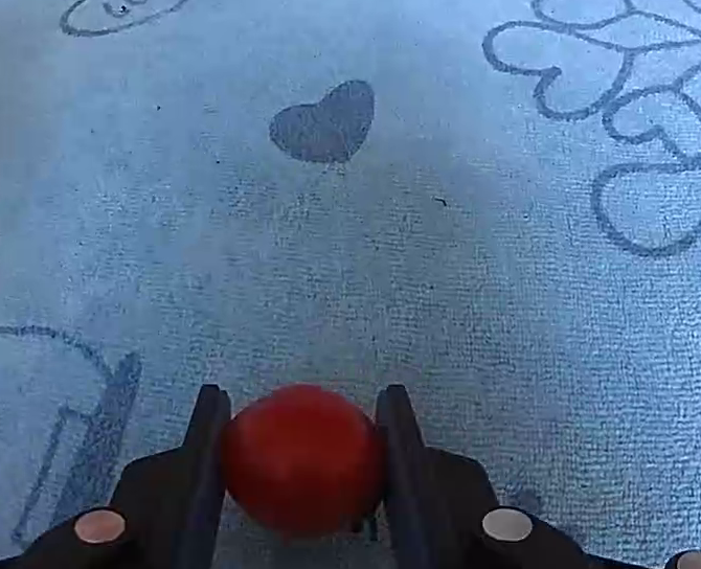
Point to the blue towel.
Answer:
(515, 188)

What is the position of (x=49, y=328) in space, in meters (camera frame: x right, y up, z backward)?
(-0.078, -0.012, -0.156)

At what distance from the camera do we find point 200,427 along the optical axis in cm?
10.4

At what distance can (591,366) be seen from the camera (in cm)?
13.9

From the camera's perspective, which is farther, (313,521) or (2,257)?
(2,257)

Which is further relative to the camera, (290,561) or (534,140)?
(534,140)

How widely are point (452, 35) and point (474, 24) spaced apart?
0.034ft

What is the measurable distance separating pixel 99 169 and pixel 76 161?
0.034ft

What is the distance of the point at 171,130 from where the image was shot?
0.193 m

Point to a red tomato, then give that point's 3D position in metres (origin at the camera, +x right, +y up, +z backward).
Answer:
(302, 460), at (-0.007, -0.029, -0.103)

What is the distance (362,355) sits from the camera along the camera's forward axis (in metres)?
0.147

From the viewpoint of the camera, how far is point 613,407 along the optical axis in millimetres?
133

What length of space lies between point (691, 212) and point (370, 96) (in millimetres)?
102

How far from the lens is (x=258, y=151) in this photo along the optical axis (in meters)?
0.185

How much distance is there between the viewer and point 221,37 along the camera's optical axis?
0.220 metres

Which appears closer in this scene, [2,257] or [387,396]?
[387,396]

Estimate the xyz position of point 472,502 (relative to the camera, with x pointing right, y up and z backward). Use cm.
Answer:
(1.8, -3.1, -8.8)

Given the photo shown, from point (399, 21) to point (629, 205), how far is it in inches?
4.22

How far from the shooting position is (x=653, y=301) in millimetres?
145
